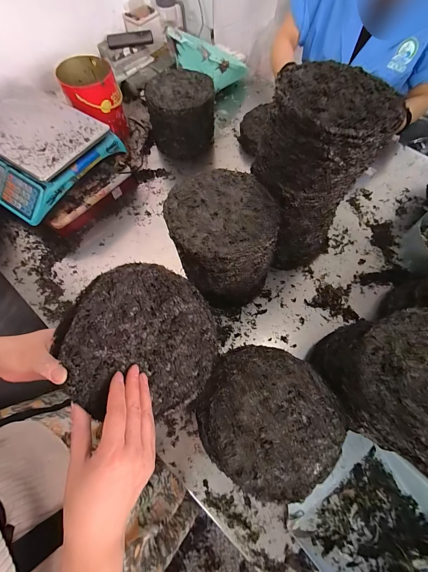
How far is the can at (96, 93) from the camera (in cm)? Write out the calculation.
Opposite edges: (85, 55), (123, 142)
Actual span ≈ 30.9 cm
Apparent span = √((123 − 85)² + (142 − 55)²) = 95 px
Focal length ≈ 260 px
Distance = focal length × actual span / apparent span = 260 × 30.9 / 95 = 84.6 cm
